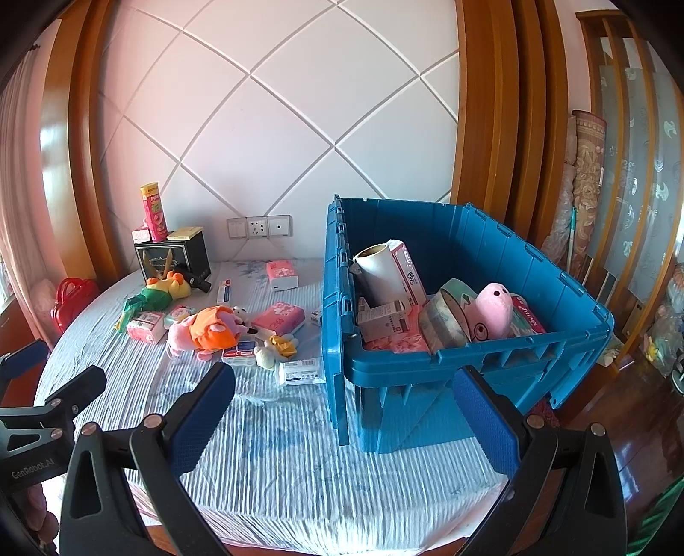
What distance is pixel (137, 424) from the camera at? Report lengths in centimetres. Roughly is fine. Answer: Somewhere near 37 centimetres.
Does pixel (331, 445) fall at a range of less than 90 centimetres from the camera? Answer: yes
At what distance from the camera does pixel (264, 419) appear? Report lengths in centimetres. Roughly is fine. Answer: It's 43 centimetres away.
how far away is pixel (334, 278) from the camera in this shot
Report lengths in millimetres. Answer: Roughly 293 millimetres from the viewpoint.
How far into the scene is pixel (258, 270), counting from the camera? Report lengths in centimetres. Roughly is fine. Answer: I'd estimate 91 centimetres.
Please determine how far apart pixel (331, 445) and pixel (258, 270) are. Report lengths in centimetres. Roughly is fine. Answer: approx 68 centimetres
